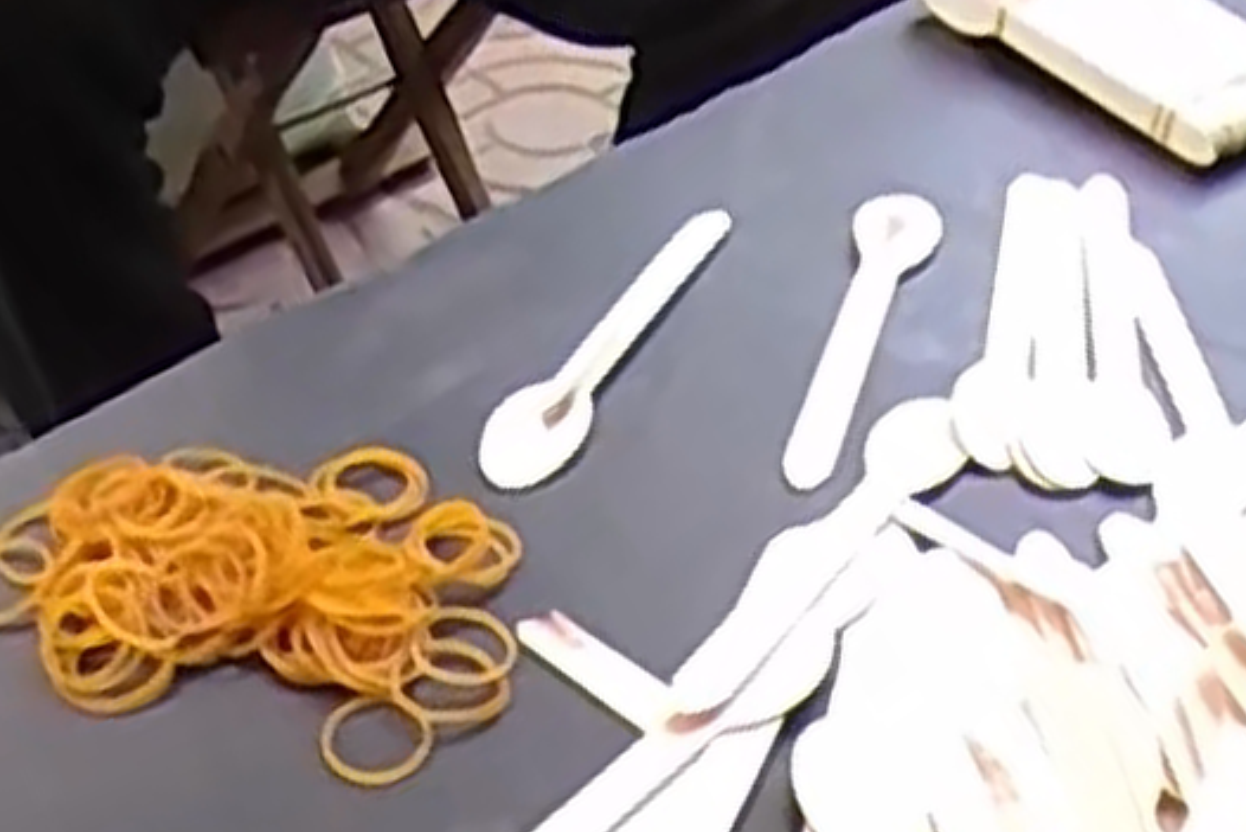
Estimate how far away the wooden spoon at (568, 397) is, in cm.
59.1
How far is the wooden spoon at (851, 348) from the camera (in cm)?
59.3
